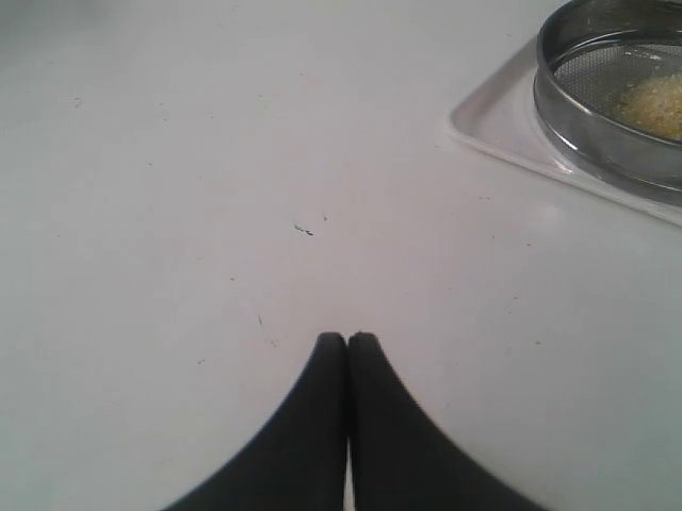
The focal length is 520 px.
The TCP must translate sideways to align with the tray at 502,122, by 12 cm to the right.
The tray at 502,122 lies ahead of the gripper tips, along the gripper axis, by 29 cm.
